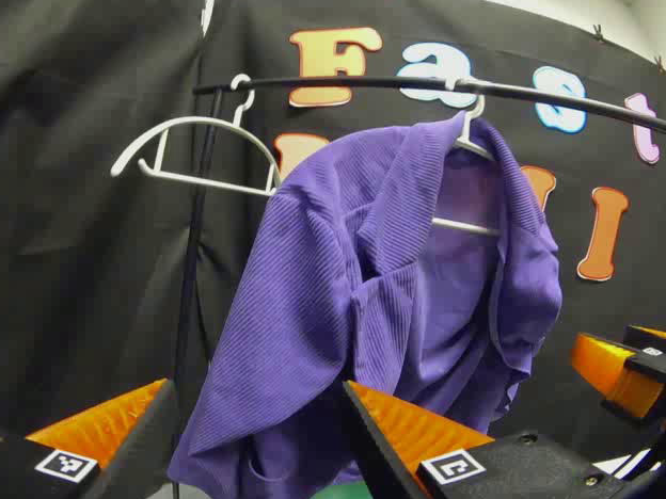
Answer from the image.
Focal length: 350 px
distance camera to point (308,137): 32.9 inches.
viewer distance to point (85,347): 23.9 inches.
range to the purple ribbed garment near (361,305): 9.4 inches.
